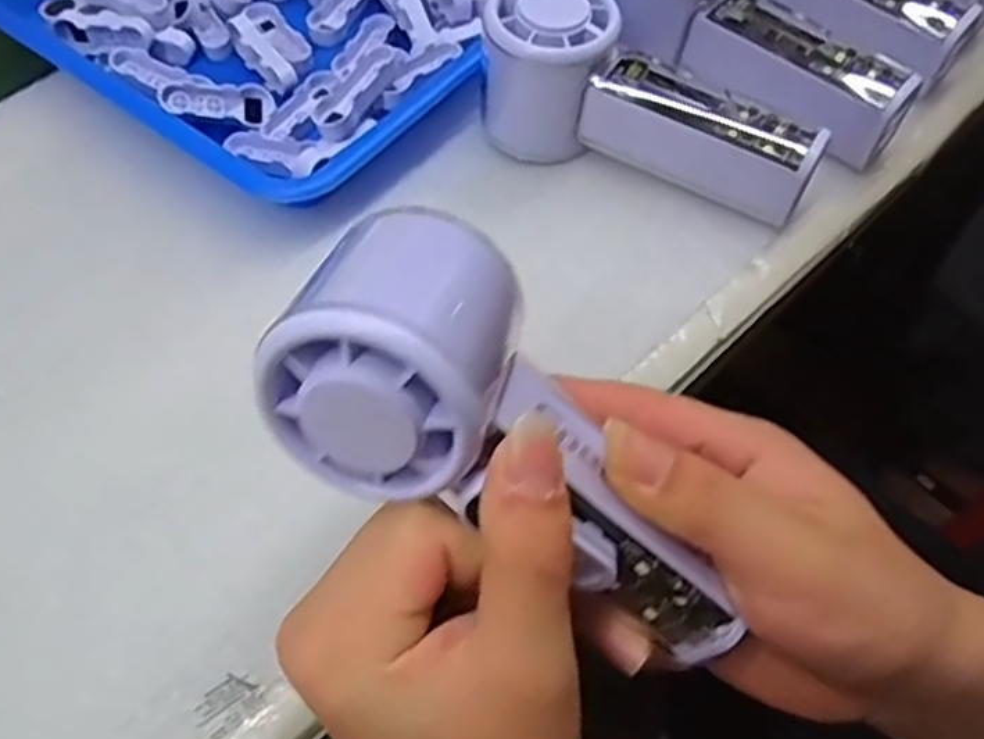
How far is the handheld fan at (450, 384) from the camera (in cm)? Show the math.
Edge pixels: (371, 212), (677, 669)
True size ≈ 14.9 cm
Size in the image = √((677 − 371)² + (669 − 212)²) = 550 px
Focal length ≈ 860 px
Depth = focal length × true size ÷ size in the image = 860 × 14.9 ÷ 550 = 23.3 cm
